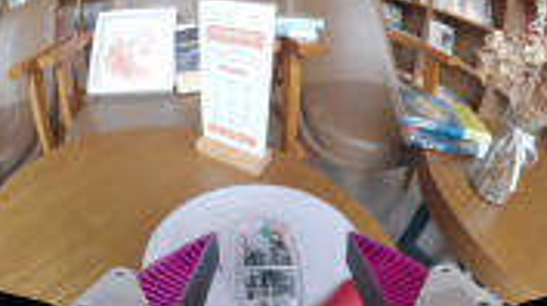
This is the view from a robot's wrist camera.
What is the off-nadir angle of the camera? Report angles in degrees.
54°

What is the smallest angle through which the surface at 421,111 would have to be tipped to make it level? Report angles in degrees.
2°

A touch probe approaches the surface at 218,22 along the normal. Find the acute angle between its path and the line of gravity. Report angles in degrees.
89°

